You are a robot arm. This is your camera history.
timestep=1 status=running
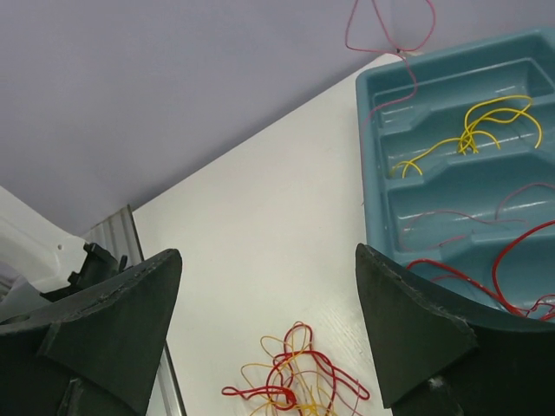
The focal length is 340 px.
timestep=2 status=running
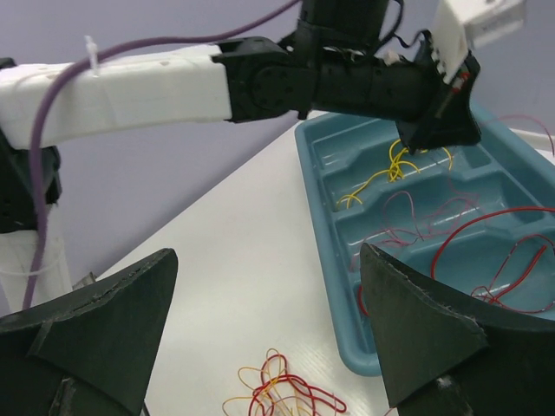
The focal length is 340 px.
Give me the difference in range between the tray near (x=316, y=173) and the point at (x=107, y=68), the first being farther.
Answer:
33.7 cm
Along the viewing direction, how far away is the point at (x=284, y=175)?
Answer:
75.4 cm
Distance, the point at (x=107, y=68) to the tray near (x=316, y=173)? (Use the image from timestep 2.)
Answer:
39.4 cm
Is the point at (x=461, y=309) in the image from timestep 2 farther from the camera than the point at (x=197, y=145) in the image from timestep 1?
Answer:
no
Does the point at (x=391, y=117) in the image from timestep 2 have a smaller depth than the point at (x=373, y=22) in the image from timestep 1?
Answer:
yes
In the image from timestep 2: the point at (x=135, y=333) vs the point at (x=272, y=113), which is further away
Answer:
the point at (x=272, y=113)
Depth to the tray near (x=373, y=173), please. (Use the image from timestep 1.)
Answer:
44.0 cm
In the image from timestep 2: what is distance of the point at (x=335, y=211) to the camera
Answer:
54.9 cm
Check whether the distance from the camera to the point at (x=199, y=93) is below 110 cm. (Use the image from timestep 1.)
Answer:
yes
